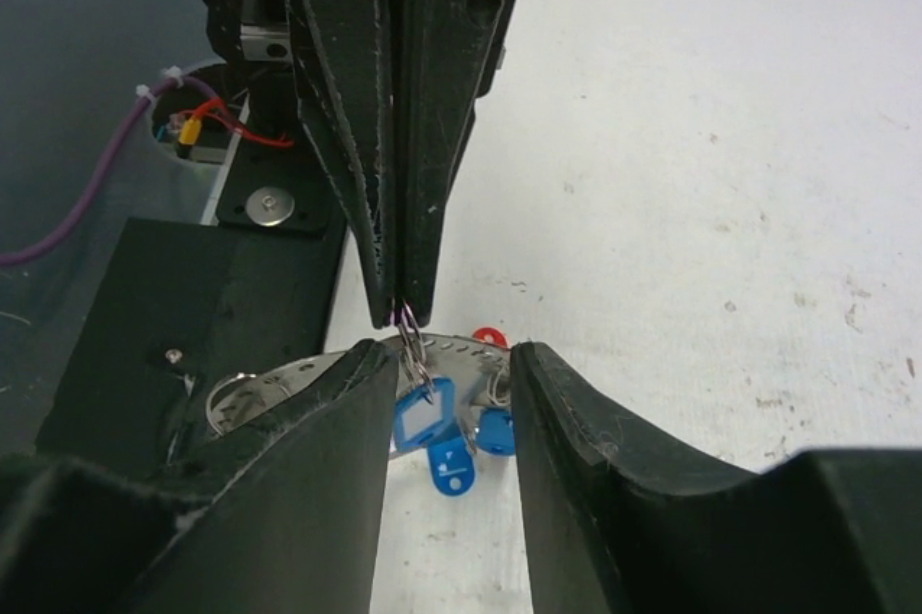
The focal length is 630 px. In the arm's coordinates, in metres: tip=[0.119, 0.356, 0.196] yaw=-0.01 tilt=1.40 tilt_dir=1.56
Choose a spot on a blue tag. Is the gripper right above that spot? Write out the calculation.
Blue tag: pixel (453, 473)
Going straight down, the gripper lands at: (437, 508)
Gap right in the image ≈ 0.007 m
Gap up in the image ≈ 0.017 m
Image right, in the arm's axes = (cos(yaw), sin(yaw)) = (cos(-0.01), sin(-0.01)) = (1.000, -0.010)
Image up, in the arm's axes = (-sin(yaw), cos(yaw)) = (0.010, 1.000)
Move = gap right × image right + gap up × image up = 0.007 × (1.000, -0.010) + 0.017 × (0.010, 1.000) = (0.007, 0.017) m
New position = tip + move = (0.119, 0.356) + (0.007, 0.017) = (0.126, 0.373) m
Length of the move = √(0.007² + 0.017²) = 0.018 m
Lined up (within 0.02 m)? 0.018 < 0.02, so yes
